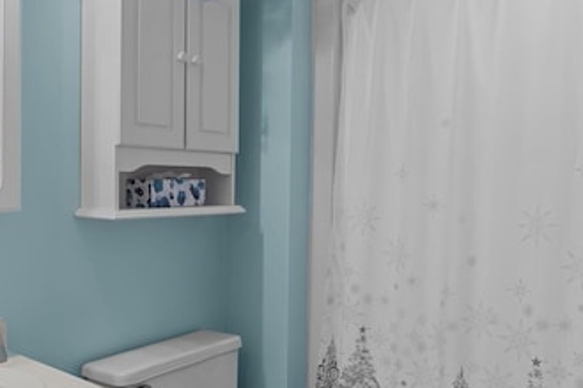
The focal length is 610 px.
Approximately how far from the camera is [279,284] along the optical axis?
6.81 feet

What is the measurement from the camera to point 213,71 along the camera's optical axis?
1.91 meters

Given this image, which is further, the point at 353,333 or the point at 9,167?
the point at 353,333

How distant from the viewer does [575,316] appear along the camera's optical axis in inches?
62.4

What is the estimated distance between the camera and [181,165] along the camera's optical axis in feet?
6.16

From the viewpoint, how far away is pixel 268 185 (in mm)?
2105

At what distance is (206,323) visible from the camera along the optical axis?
2.17m

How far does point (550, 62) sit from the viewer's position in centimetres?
162

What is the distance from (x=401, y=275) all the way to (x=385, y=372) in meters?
0.32

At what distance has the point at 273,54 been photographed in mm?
2071

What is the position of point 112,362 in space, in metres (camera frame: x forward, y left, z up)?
(1.75, 0.51, -0.48)

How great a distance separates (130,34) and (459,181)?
1.02 meters

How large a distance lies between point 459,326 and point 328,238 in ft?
1.77

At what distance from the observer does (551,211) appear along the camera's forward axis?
1.62m

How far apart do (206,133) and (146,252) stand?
43 cm

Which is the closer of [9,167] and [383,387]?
[9,167]

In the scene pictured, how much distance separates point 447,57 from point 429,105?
5.8 inches

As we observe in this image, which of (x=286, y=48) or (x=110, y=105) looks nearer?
(x=110, y=105)

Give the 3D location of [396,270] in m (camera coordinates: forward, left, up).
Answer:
(1.91, -0.33, -0.24)

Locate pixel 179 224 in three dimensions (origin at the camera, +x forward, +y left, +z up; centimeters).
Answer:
(207, 38, -10)

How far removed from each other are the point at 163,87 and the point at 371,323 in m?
0.98
